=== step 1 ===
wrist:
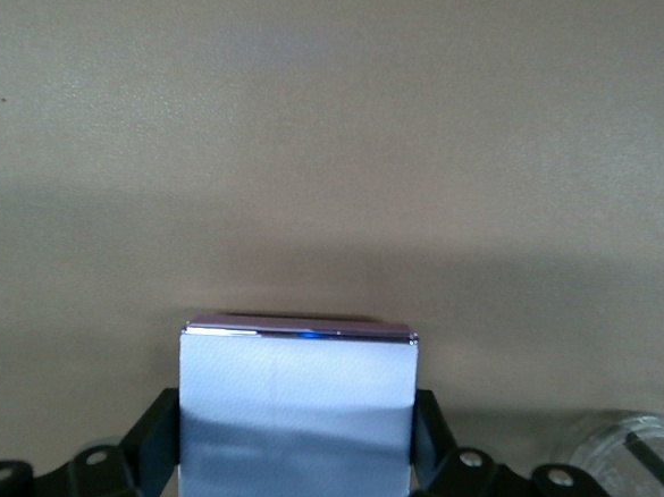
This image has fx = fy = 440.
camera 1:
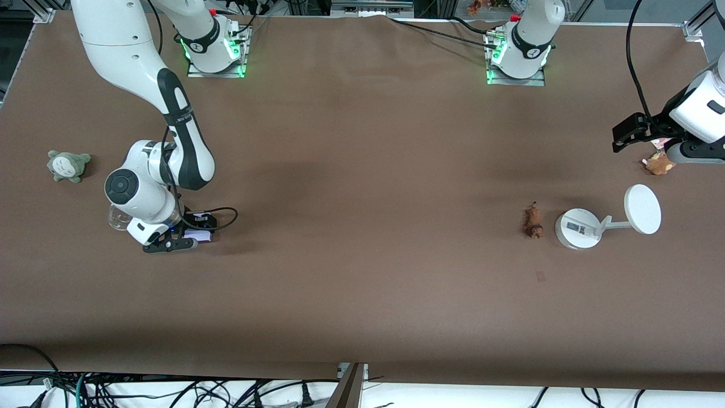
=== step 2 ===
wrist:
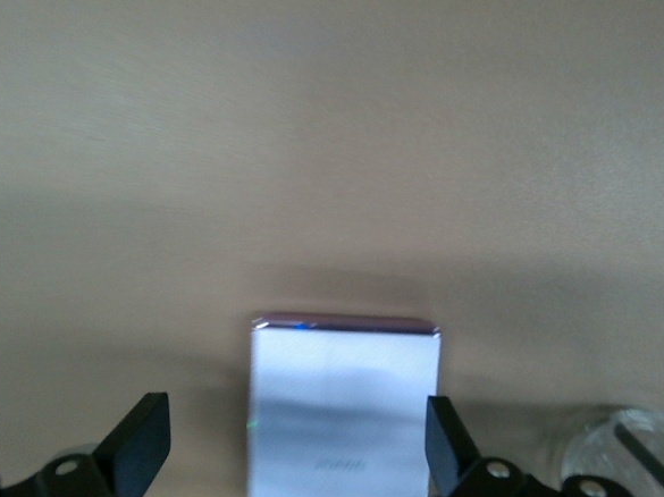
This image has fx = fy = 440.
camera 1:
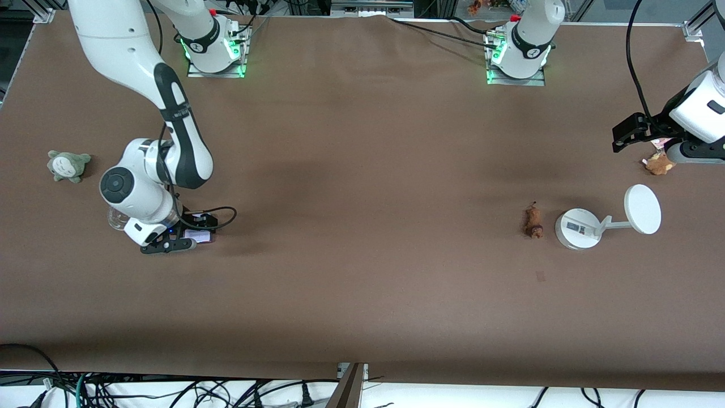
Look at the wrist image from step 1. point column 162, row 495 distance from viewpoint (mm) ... 168
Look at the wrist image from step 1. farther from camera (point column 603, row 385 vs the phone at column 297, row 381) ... point column 603, row 385
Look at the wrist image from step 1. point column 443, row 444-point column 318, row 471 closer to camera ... point column 443, row 444
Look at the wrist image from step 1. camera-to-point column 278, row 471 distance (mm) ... 140
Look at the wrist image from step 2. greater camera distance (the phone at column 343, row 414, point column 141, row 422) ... phone at column 343, row 414
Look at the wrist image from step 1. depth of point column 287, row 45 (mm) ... 148
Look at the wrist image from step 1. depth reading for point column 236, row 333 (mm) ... 138
